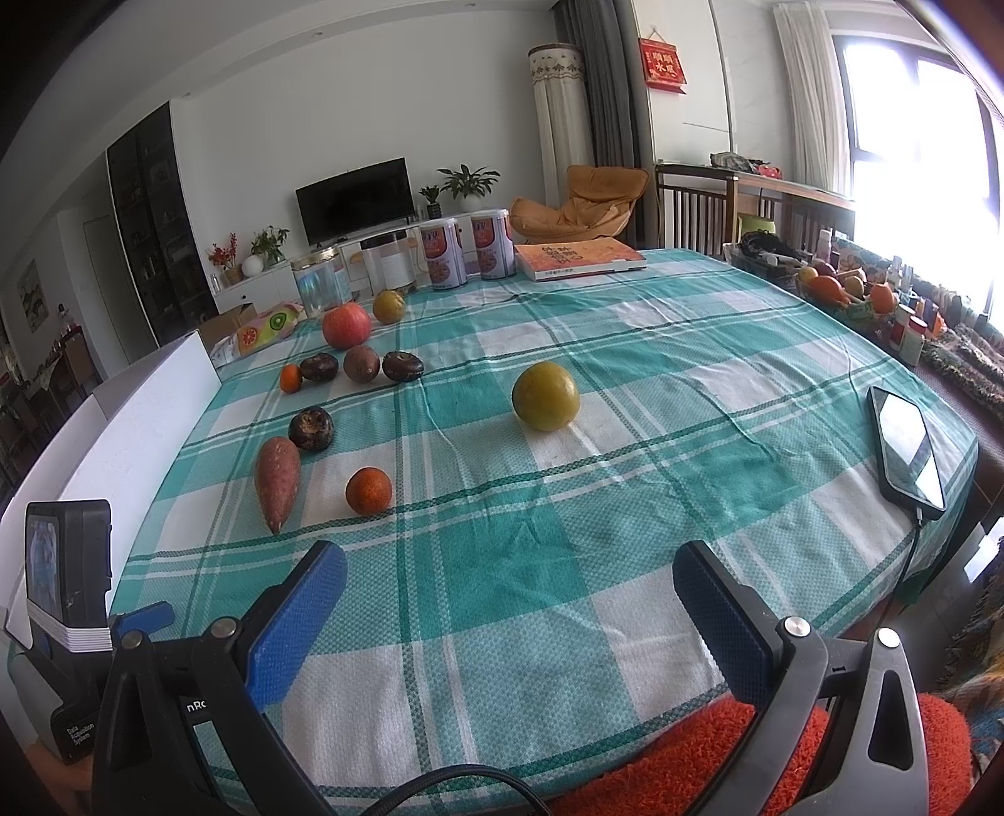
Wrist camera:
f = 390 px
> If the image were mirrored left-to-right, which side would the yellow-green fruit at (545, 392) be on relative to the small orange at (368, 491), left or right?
left
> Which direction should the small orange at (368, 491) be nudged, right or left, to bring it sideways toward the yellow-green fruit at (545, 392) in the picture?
right
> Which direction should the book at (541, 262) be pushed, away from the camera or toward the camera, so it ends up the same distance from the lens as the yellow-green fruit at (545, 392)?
toward the camera
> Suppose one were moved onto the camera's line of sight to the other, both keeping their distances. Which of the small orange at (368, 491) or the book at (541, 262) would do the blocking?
the small orange
